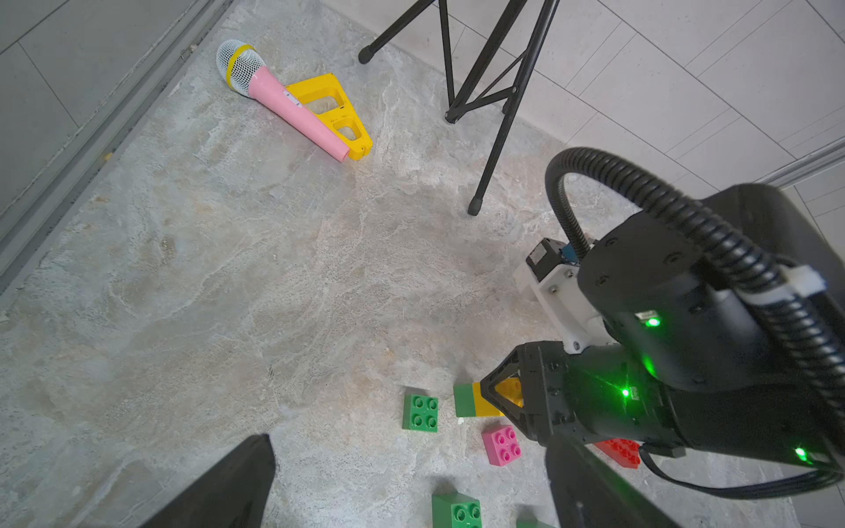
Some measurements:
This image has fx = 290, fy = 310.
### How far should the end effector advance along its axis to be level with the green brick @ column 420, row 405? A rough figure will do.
approximately 152mm

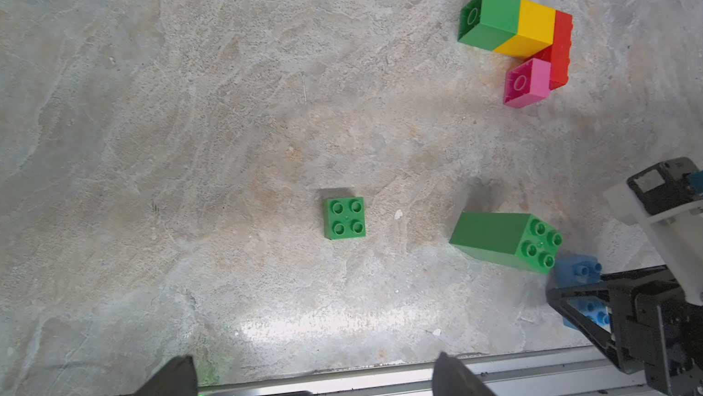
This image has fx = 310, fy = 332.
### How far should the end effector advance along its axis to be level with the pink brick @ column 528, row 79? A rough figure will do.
approximately 239mm

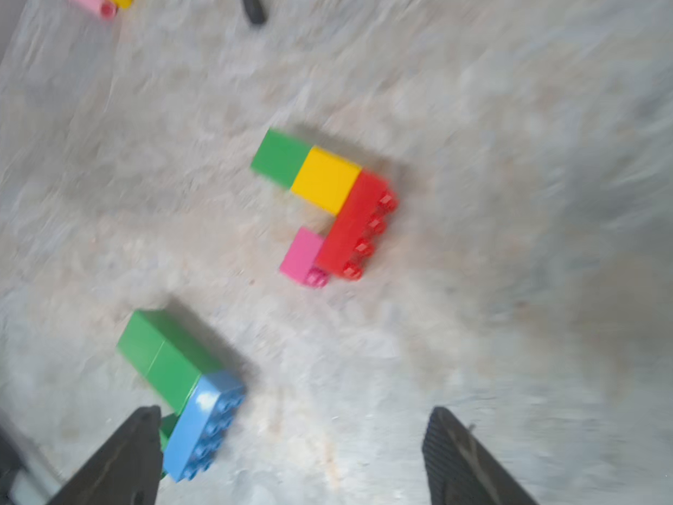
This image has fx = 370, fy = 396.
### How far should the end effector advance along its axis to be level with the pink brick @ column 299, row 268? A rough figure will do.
approximately 135mm

